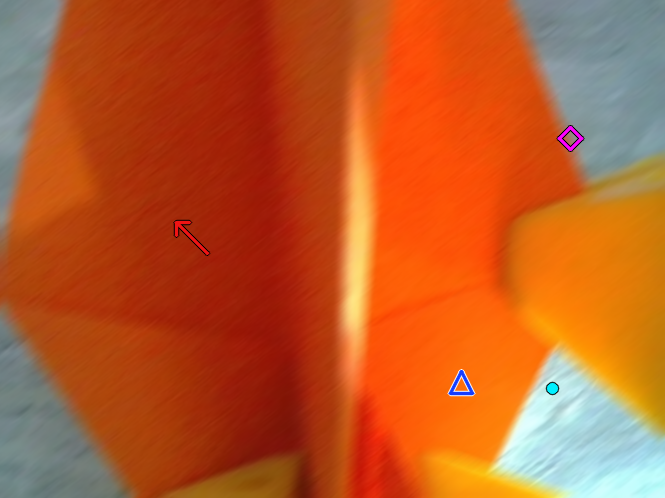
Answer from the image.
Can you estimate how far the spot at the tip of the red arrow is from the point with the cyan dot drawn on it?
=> 9.4 cm.
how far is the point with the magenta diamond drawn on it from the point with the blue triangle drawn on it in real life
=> 5.9 cm.
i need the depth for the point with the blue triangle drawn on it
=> 10.8 cm.
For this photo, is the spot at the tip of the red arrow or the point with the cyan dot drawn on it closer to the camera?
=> The spot at the tip of the red arrow.
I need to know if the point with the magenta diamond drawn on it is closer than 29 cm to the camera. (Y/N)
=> Y.
